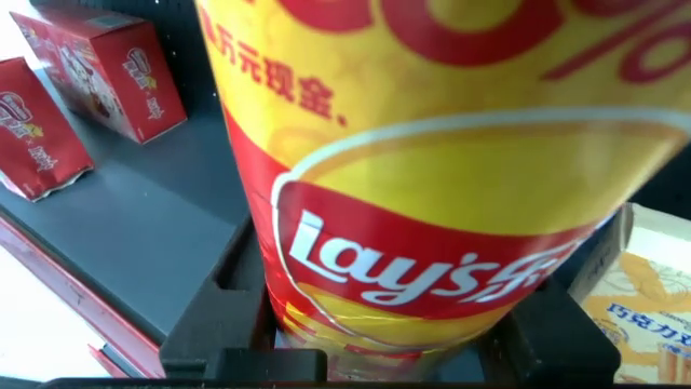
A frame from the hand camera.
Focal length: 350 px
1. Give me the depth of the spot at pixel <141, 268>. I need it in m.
0.368 metres
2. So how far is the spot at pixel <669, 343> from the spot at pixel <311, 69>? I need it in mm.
242 millimetres
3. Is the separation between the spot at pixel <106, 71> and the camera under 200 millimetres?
no
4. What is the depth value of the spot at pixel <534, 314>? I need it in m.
0.078 metres
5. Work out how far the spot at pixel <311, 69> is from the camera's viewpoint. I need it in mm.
36 millimetres
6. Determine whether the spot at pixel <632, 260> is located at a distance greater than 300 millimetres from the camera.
no
